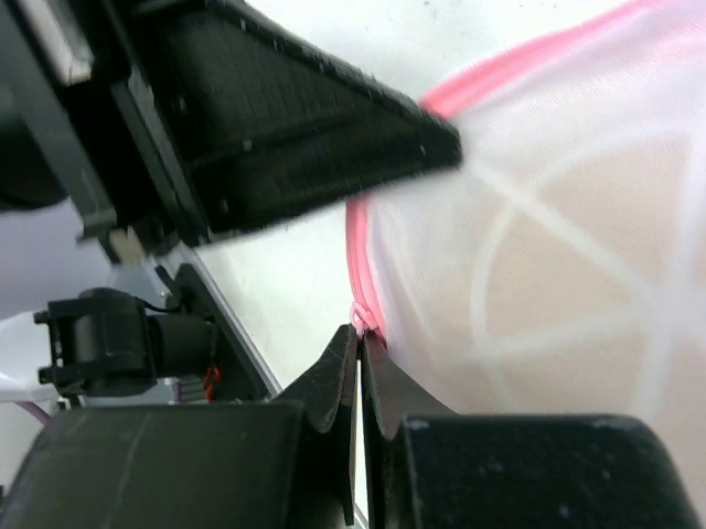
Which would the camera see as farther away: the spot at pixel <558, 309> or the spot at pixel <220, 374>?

spot at pixel <220, 374>

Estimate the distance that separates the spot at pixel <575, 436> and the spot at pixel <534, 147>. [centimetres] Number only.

25.1

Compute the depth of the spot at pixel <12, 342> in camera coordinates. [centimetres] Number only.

32.2

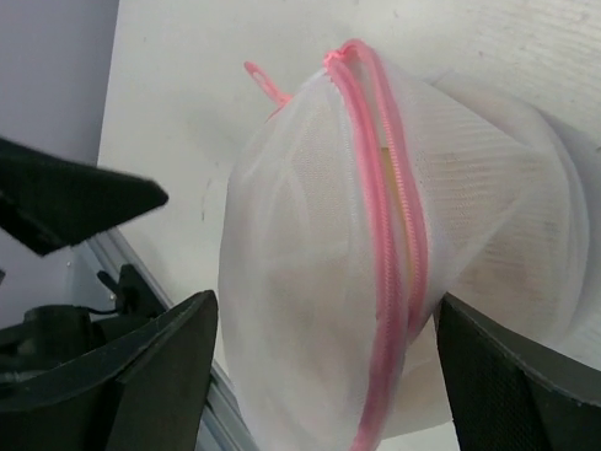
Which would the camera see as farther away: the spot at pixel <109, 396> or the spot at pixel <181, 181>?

spot at pixel <181, 181>

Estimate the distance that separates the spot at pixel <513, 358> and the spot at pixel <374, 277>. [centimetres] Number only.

5.1

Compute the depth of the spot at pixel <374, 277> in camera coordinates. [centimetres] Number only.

13.2

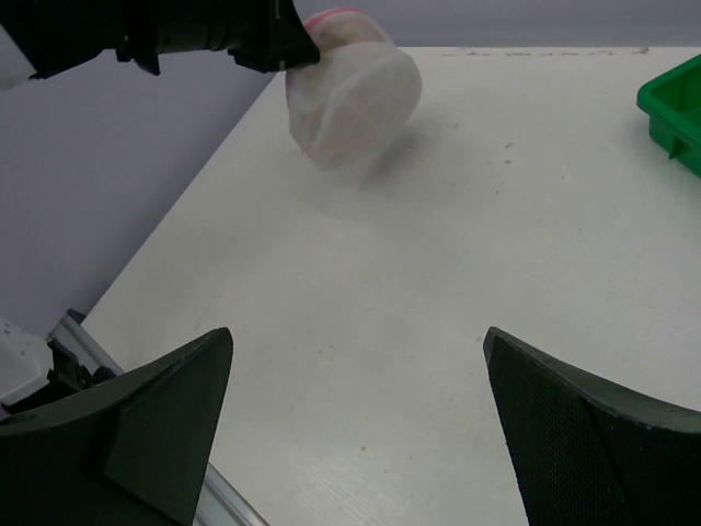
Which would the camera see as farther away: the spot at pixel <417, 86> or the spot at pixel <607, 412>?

spot at pixel <417, 86>

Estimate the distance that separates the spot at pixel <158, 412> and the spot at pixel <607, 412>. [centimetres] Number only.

8.9

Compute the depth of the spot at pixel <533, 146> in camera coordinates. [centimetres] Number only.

52.2

